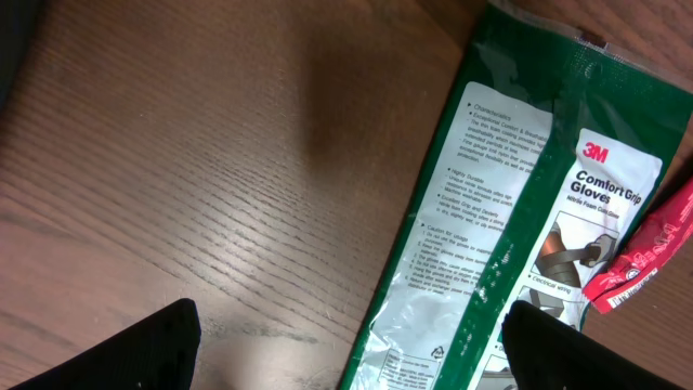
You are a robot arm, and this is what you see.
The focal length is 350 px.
Estimate the real-world distance between pixel x=116, y=101 and pixel x=209, y=81. No need to be exact.
50 mm.
what is distance of pixel x=577, y=260 to the camera
No need to be exact.
201 mm.
Which is at a greater distance from the camera, pixel x=539, y=329 or pixel x=46, y=278?
Pixel x=46, y=278.
Estimate how far from the lens pixel x=337, y=158 is. No need to be exact.
195 mm.
Can you tell how far pixel x=209, y=81 is from the camera? No need to be exact.
183 mm.
What's the depth to pixel x=491, y=157? No need to be exact.
187 mm.
Straight-line distance, pixel x=491, y=157 to pixel x=337, y=158? No need to be exact.
83 mm.
Let me know the depth of pixel x=116, y=101. No need to be exact.
183 mm.
